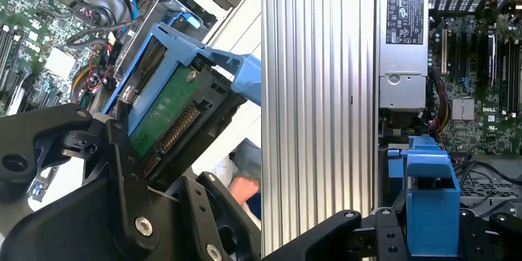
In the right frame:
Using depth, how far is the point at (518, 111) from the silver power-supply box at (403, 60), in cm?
27.7 centimetres.
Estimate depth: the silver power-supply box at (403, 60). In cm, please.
29.0 centimetres.
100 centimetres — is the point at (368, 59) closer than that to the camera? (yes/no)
Yes.
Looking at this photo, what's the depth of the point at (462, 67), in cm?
42.4 centimetres.
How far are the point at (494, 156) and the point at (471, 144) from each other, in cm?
6.0 centimetres.
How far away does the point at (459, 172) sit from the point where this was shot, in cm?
43.6 centimetres.
